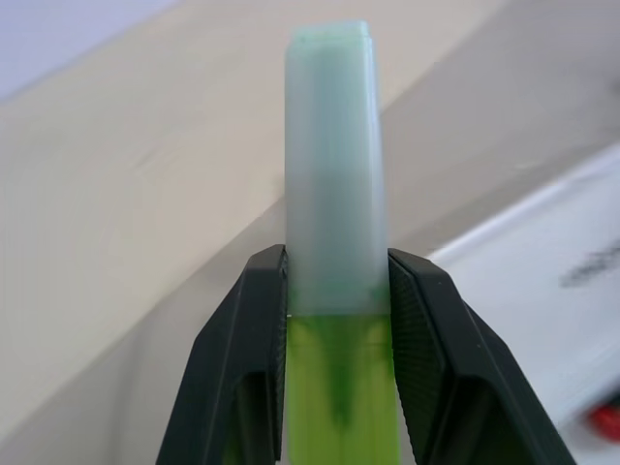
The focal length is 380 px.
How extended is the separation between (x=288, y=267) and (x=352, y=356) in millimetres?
25

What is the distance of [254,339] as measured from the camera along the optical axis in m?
0.064

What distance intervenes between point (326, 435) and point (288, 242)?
0.046 m

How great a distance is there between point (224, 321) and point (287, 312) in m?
0.023

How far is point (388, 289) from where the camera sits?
0.287ft

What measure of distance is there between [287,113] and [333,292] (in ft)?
0.160

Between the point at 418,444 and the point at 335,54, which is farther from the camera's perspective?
the point at 335,54

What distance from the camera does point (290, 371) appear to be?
0.295 feet

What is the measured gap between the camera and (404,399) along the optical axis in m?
0.078

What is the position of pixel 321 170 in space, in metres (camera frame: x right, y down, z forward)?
(0.003, -0.015, 0.092)

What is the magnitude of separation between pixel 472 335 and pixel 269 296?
36 mm

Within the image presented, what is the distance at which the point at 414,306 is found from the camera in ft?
0.237

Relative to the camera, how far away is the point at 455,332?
0.064 metres

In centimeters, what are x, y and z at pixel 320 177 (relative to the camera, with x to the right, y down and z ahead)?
(0.3, -1.4, 9.2)

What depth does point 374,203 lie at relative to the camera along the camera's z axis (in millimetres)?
92

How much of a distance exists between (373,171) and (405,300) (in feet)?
0.109

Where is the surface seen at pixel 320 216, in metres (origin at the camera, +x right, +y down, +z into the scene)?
(0.003, -0.004, 0.090)

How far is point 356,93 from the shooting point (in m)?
0.097

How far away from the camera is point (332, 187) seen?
0.091 metres
